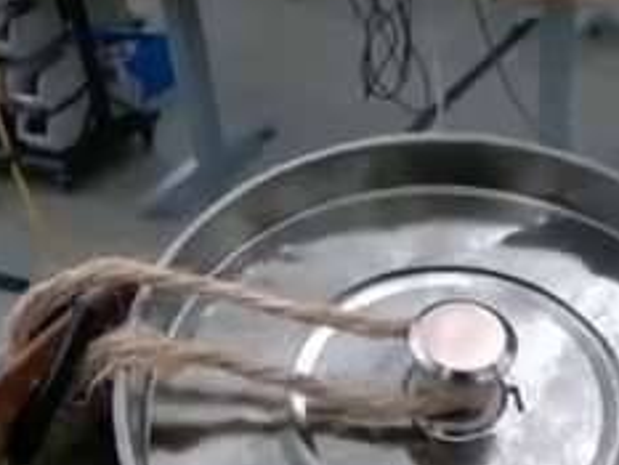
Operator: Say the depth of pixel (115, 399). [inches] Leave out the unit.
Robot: 3.6
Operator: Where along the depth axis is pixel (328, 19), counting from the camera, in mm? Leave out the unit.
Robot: 4424
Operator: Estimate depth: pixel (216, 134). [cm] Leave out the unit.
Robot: 305.9
